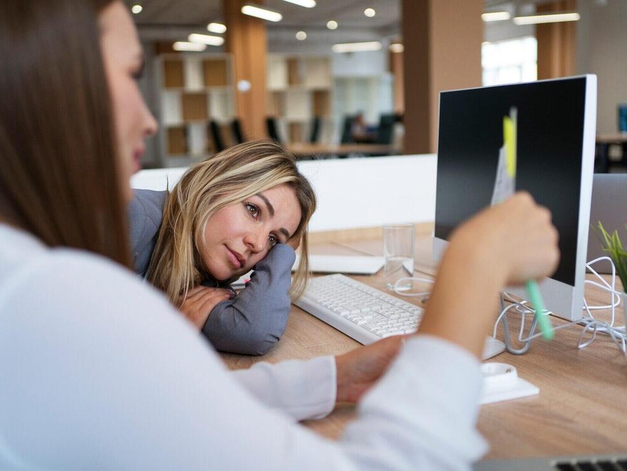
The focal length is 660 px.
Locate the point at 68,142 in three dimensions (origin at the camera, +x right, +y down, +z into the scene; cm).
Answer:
(-19, -7, 51)

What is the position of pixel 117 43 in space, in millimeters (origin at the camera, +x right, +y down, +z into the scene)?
(-167, -163, 563)

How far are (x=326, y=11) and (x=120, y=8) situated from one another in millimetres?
11279

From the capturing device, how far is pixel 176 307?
1.30 metres

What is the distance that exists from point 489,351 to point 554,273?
0.53 feet

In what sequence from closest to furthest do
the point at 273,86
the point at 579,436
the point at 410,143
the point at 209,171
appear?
the point at 579,436 < the point at 209,171 < the point at 410,143 < the point at 273,86

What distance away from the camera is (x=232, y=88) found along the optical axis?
898 centimetres

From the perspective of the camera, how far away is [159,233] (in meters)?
1.49

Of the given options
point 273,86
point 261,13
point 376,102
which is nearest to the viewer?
point 261,13

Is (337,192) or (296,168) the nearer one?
(296,168)

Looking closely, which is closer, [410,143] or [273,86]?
[410,143]

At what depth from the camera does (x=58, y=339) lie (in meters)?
0.44

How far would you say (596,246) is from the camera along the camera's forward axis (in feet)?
5.38

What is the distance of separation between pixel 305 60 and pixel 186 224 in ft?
33.4

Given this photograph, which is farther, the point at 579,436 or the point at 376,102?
the point at 376,102

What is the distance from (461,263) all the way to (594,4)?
1098 cm

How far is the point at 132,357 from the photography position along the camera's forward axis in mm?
457

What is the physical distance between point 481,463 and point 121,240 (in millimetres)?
449

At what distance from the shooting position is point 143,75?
64 cm

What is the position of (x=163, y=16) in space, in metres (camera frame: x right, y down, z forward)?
(-2.56, -3.73, 11.32)

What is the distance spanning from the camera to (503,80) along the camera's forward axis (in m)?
12.0

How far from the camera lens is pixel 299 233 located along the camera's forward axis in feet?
4.99

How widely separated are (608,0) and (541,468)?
10.7 metres
